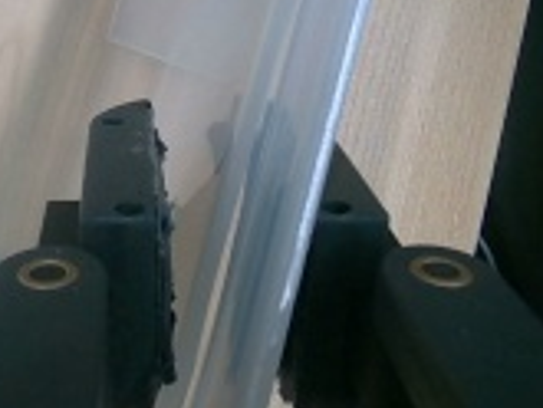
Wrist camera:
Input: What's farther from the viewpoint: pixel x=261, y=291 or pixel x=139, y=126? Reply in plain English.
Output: Pixel x=139, y=126 lies farther out.
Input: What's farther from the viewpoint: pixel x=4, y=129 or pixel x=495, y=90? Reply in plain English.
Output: Pixel x=495, y=90 lies farther out.
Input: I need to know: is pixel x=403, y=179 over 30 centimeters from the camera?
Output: no
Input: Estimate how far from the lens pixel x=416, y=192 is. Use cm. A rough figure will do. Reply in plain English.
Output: Approximately 19 centimeters.
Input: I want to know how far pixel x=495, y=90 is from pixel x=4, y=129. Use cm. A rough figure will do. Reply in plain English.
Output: It's about 13 centimeters.
